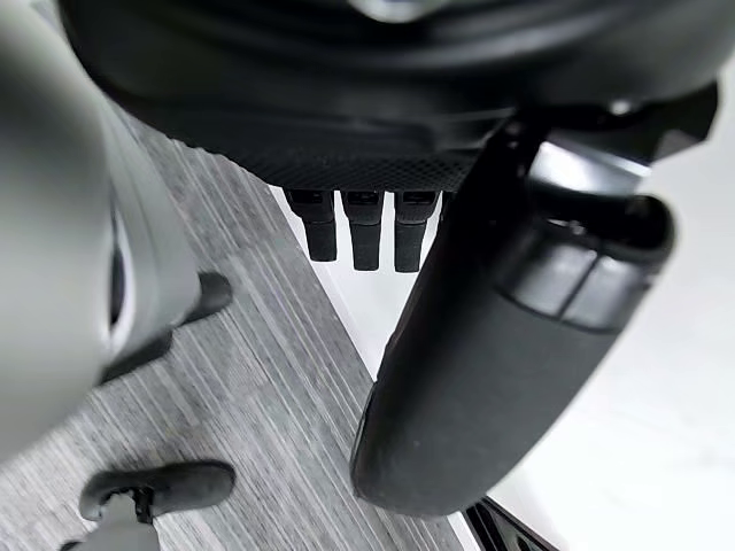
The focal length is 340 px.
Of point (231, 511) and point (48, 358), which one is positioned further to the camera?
point (231, 511)

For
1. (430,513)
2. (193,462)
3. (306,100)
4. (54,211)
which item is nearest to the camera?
(306,100)

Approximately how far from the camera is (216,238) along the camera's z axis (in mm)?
552

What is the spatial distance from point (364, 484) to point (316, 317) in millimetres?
544

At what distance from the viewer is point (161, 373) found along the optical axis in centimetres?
51.9

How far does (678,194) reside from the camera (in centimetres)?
10.8

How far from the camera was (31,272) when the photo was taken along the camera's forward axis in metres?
0.122

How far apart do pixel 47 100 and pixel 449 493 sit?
191 mm

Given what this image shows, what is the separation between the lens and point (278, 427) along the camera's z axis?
0.572 meters

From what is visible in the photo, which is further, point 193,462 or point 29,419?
point 193,462

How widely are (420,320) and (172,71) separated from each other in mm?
48

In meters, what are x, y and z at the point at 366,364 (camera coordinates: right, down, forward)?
(-0.030, 0.128, 0.608)

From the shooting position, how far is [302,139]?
5.8cm

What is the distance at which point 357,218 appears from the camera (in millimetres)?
130

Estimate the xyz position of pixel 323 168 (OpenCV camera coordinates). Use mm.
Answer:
(-13, -26, 72)

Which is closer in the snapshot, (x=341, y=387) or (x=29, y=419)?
(x=29, y=419)

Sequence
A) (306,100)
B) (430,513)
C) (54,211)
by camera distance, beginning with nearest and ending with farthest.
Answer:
(306,100) → (430,513) → (54,211)

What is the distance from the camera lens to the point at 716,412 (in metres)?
0.132

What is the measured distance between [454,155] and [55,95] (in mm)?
168

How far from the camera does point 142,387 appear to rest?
20.10 inches

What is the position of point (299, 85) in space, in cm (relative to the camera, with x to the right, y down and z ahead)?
(-1.1, -2.7, 4.5)

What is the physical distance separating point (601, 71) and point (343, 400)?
621 millimetres

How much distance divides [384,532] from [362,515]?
0.059 m
